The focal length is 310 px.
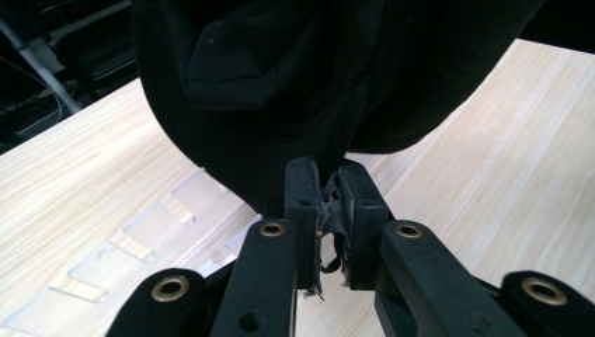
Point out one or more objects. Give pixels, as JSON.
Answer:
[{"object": "clear plastic rack", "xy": [141, 238]}]

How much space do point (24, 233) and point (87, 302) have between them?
0.156 metres

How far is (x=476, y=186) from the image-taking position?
0.853ft

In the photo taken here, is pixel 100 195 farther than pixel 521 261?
Yes

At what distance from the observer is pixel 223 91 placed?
0.147m

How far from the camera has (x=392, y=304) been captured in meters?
0.076

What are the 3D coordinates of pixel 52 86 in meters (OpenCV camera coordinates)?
(-1.099, -0.370, 1.355)

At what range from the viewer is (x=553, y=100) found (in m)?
0.311

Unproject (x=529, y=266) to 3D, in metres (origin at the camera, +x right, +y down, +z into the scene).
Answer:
(0.164, 0.069, 0.214)

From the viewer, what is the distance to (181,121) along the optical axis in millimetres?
197

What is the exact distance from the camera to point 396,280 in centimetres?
6.6

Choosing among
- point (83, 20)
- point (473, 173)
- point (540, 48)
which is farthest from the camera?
point (83, 20)

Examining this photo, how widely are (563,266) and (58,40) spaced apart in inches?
50.25

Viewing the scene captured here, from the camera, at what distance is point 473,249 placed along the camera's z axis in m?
0.227

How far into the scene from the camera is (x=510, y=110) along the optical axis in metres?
0.311

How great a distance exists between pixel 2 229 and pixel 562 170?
1.725ft

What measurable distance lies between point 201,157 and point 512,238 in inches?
9.30

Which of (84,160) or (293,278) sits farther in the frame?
(84,160)
